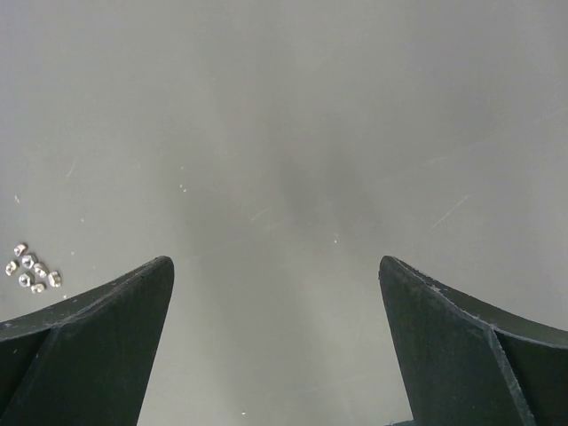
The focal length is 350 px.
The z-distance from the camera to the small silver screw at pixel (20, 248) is 34.1 cm.
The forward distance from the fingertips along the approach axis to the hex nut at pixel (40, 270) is 9.7 cm.
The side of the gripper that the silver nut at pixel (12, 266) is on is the left.
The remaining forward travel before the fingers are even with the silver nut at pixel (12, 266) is 10.4 cm.
